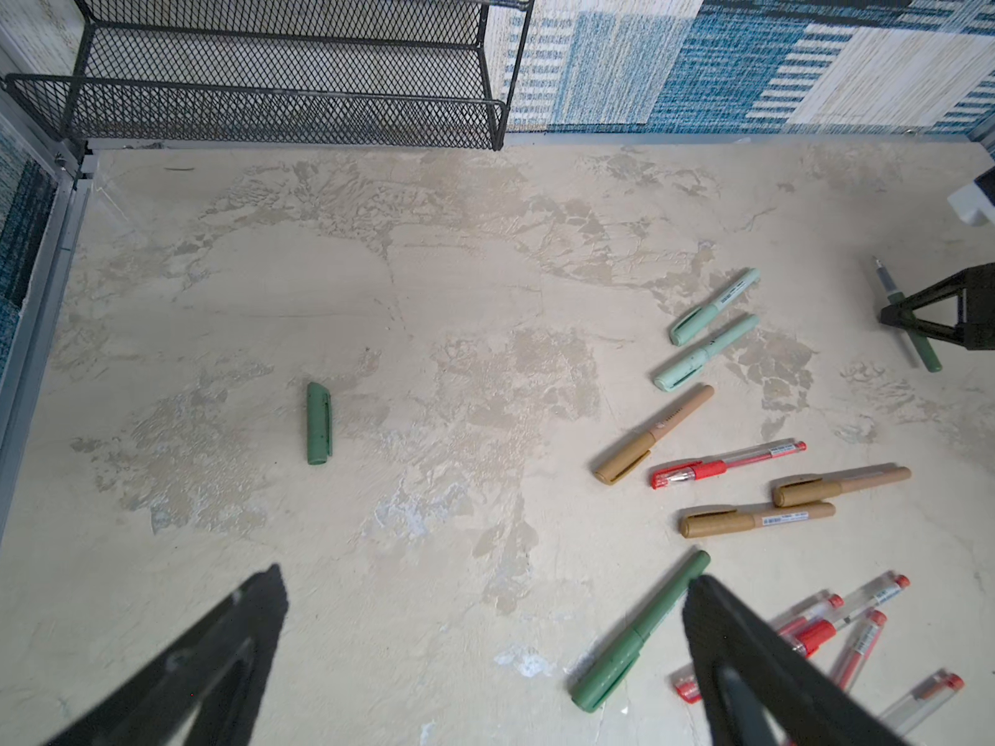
Query: I'm aiming for the red pen @ (687,472): left or right from here?
[a] right [b] left
Result: a
Query: Compute the x-y correction (gripper frame, no approach) needed to point the gripper at the dark green pen @ (620,656).
[a] 93 millimetres right, 198 millimetres up [b] 93 millimetres left, 198 millimetres up [c] 93 millimetres left, 198 millimetres down [d] 93 millimetres right, 198 millimetres down
Result: d
Query: how far forward must the claw go to be level with the dark green pen @ (620,656)
[a] 101 millimetres [b] 51 millimetres
Result: a
Query: what's the forward distance to the red pen @ (687,472) from the fingertips along the approach axis
[a] 442 millimetres [b] 295 millimetres [c] 197 millimetres
Result: c
